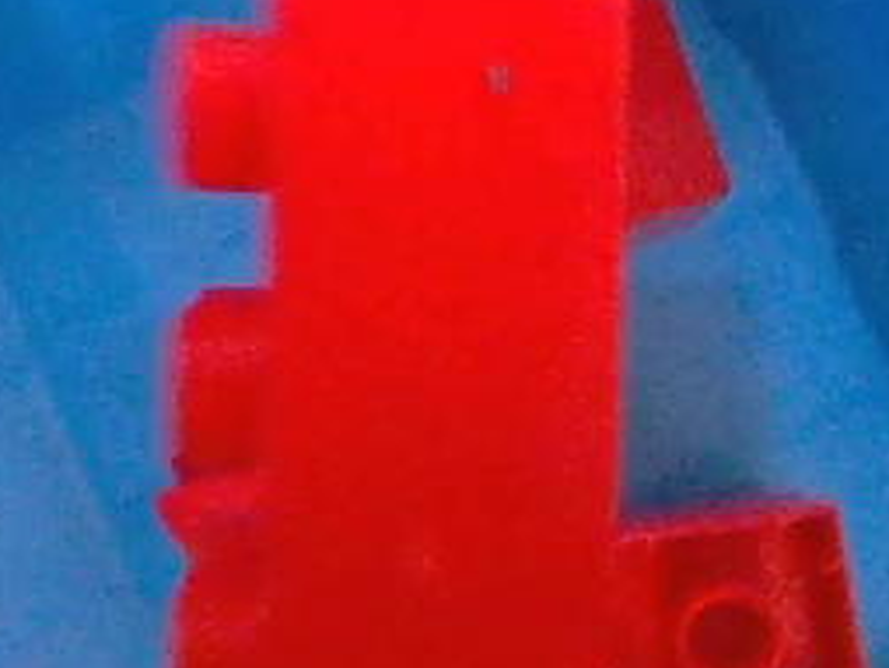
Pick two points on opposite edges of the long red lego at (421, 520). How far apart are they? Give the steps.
Real size ≈ 2.7 cm
Opposite edges: (173, 518), (614, 522)
Apparent size = sqrt((614 - 173)^2 + (522 - 518)^2) = 441 px
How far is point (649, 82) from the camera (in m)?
0.193
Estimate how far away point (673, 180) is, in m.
0.192
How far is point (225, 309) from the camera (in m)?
0.084
